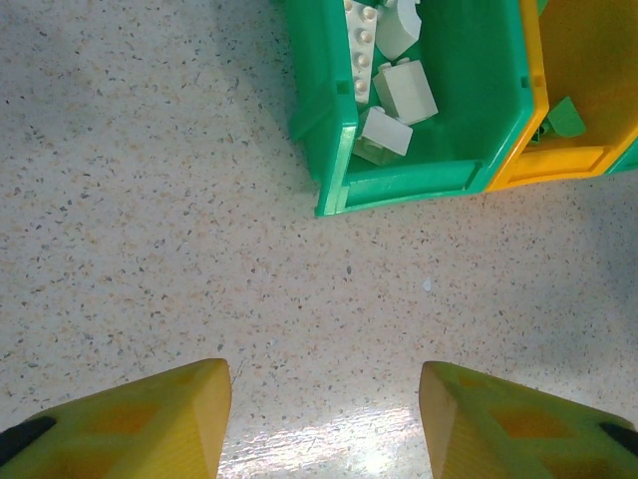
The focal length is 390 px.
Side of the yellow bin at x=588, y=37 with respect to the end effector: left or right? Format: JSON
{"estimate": "right"}
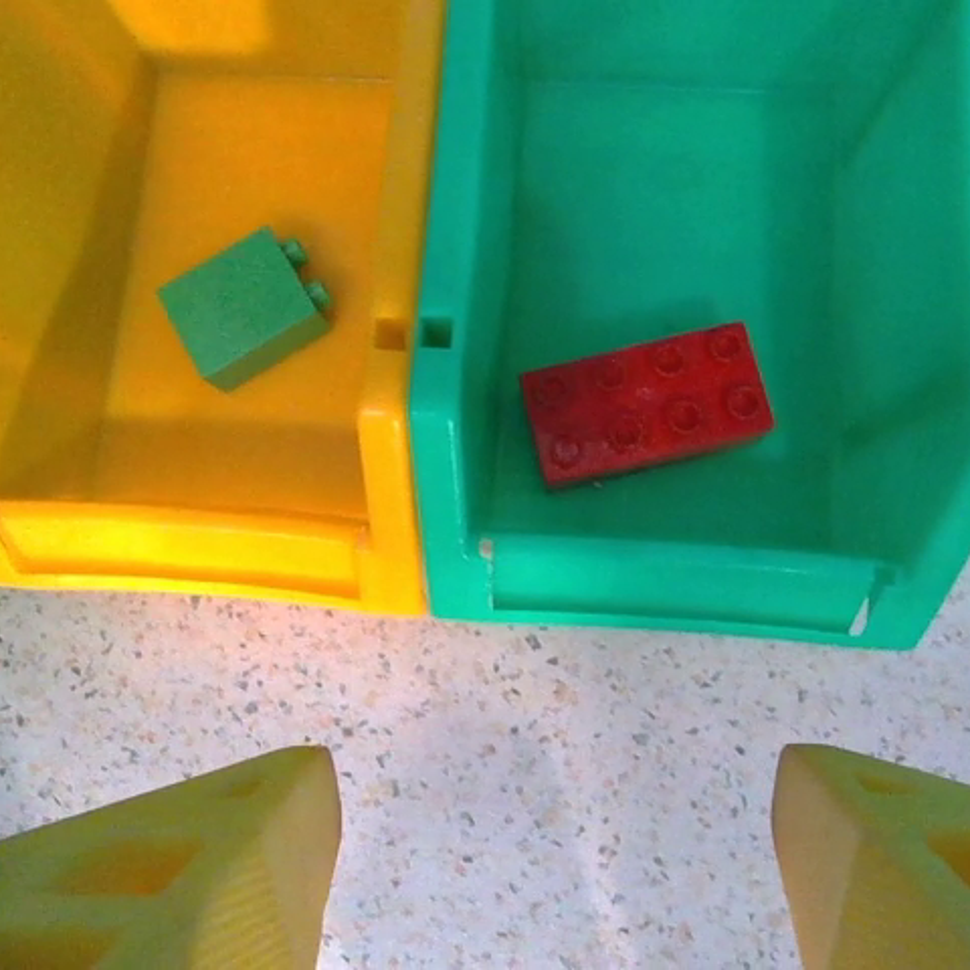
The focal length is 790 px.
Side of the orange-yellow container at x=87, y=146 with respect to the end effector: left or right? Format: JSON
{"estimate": "left"}
